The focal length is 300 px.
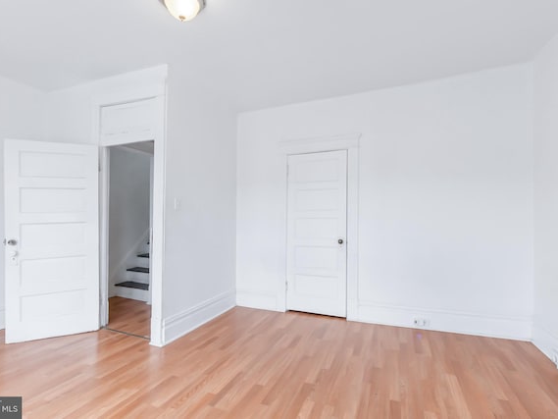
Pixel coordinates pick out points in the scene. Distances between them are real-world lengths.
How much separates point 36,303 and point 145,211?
8.45 feet

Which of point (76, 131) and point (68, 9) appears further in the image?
point (76, 131)

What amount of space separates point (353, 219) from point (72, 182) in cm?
314

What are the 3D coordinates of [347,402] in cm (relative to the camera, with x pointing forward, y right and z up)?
(204, 46, -130)

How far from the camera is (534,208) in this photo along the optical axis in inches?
119

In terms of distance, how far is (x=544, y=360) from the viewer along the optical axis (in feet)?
8.77

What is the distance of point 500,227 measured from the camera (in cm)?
313

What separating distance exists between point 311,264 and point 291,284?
0.38 m

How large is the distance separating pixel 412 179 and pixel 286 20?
7.07 ft

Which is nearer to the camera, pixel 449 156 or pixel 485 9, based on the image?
pixel 485 9

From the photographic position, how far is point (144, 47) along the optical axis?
2567mm

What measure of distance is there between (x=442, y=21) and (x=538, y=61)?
1340mm

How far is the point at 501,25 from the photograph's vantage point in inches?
93.7

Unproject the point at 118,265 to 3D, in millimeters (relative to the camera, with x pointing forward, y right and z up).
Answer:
(4661, -2559, -888)

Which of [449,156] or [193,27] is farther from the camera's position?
[449,156]

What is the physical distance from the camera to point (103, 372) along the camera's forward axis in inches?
91.0

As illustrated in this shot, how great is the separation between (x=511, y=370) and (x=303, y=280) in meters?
2.14

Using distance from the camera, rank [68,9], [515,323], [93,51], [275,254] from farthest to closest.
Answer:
[275,254] > [515,323] > [93,51] > [68,9]

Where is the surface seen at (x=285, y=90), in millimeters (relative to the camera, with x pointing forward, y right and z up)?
(3537, 75, 1398)

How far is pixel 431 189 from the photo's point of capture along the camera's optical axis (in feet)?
11.0

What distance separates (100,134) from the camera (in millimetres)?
3222

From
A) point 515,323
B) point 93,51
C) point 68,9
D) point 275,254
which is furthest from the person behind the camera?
point 275,254

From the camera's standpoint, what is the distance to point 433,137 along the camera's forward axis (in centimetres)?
336
